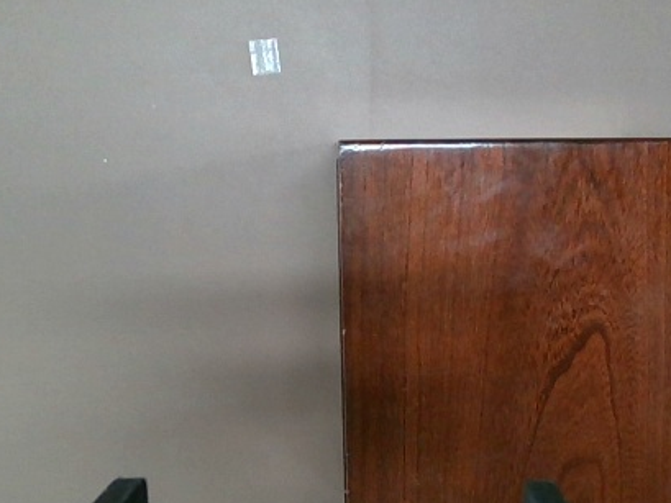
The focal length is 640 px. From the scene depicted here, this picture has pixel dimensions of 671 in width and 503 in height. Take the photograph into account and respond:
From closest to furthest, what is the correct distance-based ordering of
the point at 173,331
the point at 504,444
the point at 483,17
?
the point at 504,444 → the point at 483,17 → the point at 173,331

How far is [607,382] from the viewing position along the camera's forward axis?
1.283ft

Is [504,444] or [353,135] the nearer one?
[504,444]

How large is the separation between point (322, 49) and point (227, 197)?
15.5 cm

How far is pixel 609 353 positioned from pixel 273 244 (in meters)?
0.309

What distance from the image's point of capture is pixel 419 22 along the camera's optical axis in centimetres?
55.6

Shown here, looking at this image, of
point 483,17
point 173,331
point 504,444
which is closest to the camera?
point 504,444

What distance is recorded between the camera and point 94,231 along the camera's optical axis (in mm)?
579

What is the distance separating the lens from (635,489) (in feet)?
1.325

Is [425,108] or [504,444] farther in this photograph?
[425,108]

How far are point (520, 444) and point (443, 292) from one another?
113 millimetres

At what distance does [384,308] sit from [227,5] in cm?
32.3

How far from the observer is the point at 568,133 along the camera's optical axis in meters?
0.573

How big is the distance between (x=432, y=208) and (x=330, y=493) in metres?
0.369

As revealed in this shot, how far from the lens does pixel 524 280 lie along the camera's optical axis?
379mm

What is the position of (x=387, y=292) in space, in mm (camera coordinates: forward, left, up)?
(379, -32, -24)

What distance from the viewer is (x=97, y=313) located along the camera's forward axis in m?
0.591

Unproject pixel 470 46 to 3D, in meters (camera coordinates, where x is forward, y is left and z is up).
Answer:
(0.560, -0.120, 0.183)

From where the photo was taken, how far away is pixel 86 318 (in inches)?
23.26

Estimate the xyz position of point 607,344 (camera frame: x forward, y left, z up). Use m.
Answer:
(0.387, -0.171, -0.059)

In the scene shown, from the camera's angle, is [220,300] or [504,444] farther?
[220,300]

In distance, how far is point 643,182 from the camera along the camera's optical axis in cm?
37.1

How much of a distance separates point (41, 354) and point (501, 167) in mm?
453
